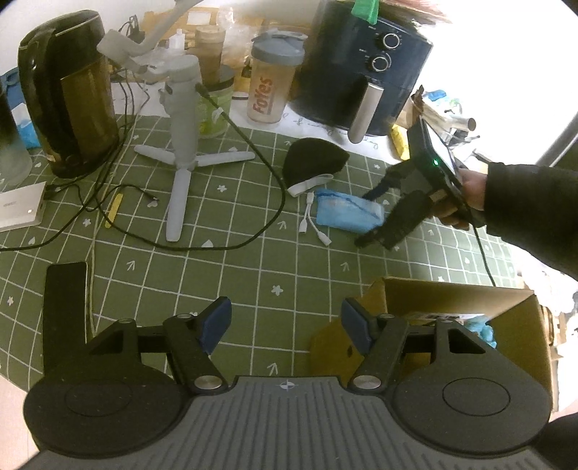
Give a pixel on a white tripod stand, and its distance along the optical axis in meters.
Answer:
[182,145], 0.327 meters

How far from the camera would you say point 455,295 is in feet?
0.676

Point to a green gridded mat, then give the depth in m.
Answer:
[224,275], 0.328 m

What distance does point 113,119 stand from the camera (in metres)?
0.363

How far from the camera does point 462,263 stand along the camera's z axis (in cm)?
44.5

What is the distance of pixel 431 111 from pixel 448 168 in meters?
0.370

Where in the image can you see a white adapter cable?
(324, 238)

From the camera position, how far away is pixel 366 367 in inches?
2.50

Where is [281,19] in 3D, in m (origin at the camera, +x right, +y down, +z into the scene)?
(-0.015, -0.652, 0.592)

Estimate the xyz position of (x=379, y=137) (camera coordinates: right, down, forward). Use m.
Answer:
(0.228, -0.254, 0.593)

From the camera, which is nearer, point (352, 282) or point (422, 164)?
point (422, 164)

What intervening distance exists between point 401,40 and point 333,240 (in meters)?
0.394

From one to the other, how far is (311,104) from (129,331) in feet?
1.822

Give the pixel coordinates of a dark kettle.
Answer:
(69, 101)

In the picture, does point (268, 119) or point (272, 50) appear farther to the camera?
point (268, 119)

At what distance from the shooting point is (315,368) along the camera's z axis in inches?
10.75

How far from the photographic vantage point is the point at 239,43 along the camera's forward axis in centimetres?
54.0

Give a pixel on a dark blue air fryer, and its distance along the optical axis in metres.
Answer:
(365, 72), 0.424 metres

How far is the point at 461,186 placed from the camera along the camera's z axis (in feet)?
0.917

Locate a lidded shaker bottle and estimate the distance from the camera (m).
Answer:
[271, 90], 0.421 m

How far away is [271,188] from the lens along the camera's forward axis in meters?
0.419

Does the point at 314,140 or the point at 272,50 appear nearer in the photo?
the point at 272,50

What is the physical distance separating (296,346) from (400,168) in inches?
11.86
